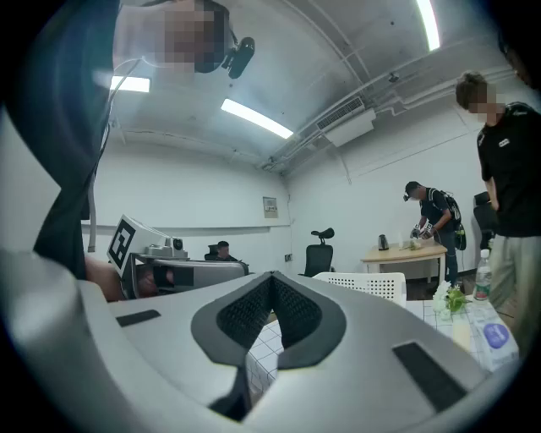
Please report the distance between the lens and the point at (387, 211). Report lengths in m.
1.83
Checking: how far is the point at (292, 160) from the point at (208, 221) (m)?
2.85
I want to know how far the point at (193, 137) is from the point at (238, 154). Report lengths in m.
1.01
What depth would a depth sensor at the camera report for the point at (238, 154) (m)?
2.67
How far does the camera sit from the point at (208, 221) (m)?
2.35
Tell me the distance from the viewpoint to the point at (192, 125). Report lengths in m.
1.90
